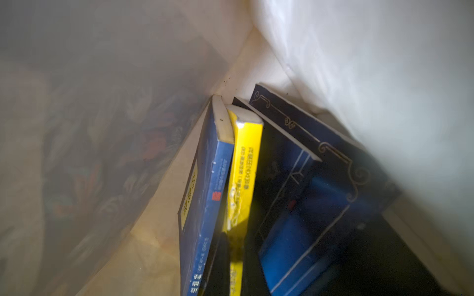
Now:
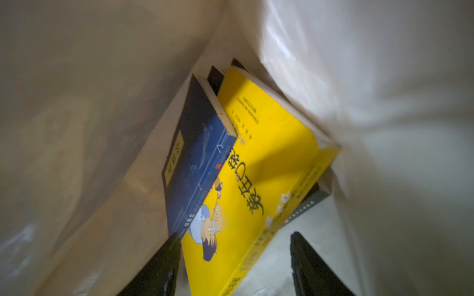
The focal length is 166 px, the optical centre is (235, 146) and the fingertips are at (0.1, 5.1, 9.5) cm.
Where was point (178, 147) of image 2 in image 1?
[194, 179]
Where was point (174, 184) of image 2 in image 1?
[187, 228]
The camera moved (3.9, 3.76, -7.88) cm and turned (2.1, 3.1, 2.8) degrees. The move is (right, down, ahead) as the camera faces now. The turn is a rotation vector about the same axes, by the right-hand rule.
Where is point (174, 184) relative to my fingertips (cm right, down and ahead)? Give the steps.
Same point in image 1: (187, 228)
Lens distortion: small
Without the rotation = (187, 228) rotated by (-2.1, -3.1, -2.8) degrees = (180, 240)
Shift in y = 240 - 184 = 56 px
Pixels from centre = 240 - 146 = 94 px
Depth = (focal length * move down - pixels from centre * move ahead) / shift = (166 * 3.76 - 94 * (-7.88)) / 56 = (624.16 - (-740.72)) / 56 = 1364.88 / 56 = 24.4 cm
Right of the camera ≈ -8.9 cm
Down from the camera ≈ 5.3 cm
From the fingertips = (right, down, depth) - fingertips = (-8.9, 5.3, 24.4) - (0.1, 5.1, 9.5) = (-9.0, 0.2, 14.9) cm
Between the fingers? no
